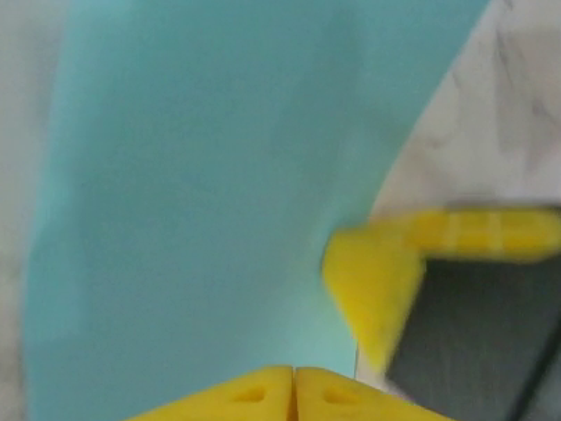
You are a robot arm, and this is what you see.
<question>Is the spot at pixel 489,6 nearer to the camera than the spot at pixel 310,122, or the other way round?</question>
<answer>The spot at pixel 310,122.</answer>
<question>Does the gap between the lens and the paper at pixel 210,131 exceed 18 cm? Write 1 for yes and 0 for no.</question>
<answer>0</answer>
<question>Please give distance of the spot at pixel 307,223 from the paper at pixel 210,131. Report lengths in centimeters.</question>
<answer>About 4.0 cm.</answer>
<question>Which one is less deep in the scene, the spot at pixel 107,392 or the spot at pixel 461,229?</question>
<answer>The spot at pixel 107,392.</answer>
<question>Estimate how far the spot at pixel 489,6 lies from the spot at pixel 310,122 in the physical scene. Report lengths in centimeters.</question>
<answer>About 8.7 cm.</answer>
<question>How far is the spot at pixel 79,375 located from the spot at pixel 461,229? Report lengths in centimeters.</question>
<answer>About 10.5 cm.</answer>
